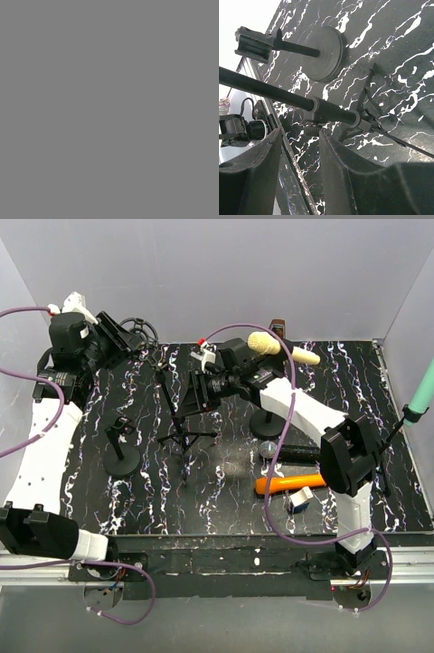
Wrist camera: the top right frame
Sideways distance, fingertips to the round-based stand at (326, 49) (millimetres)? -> right by 50 mm
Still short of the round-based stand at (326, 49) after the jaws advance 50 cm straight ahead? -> no
